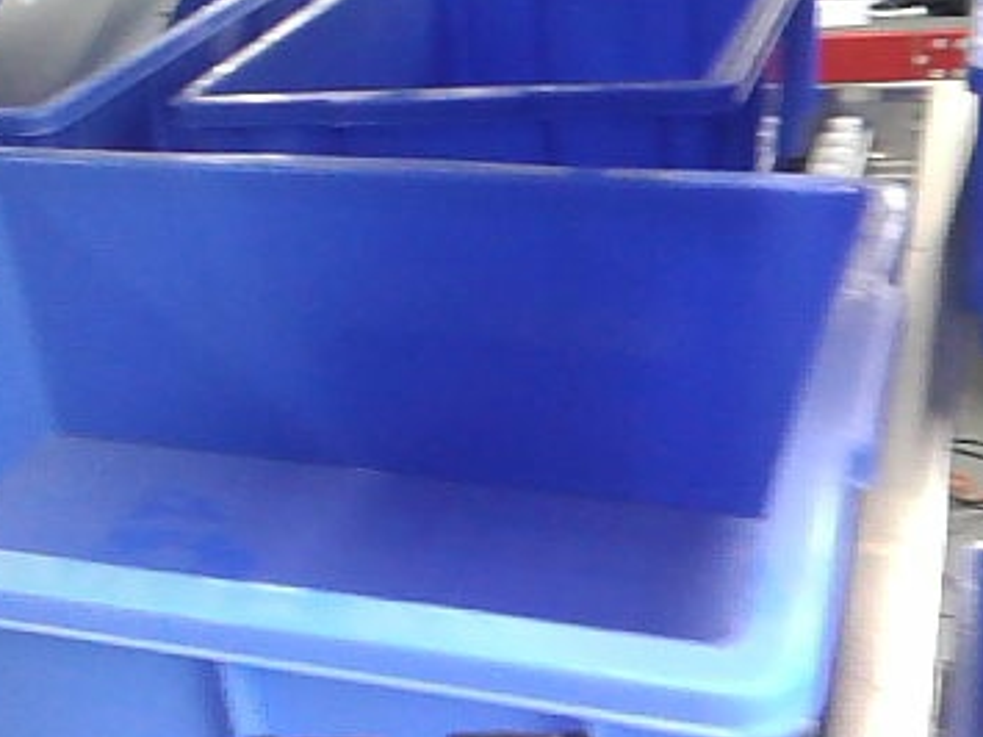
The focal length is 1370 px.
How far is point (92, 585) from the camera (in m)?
0.366
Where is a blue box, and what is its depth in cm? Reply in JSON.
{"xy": [29, 494], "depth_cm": 73.1}
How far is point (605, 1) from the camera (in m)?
1.136
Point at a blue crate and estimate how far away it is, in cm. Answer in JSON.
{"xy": [607, 42], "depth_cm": 112.6}
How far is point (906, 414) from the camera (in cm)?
70.8
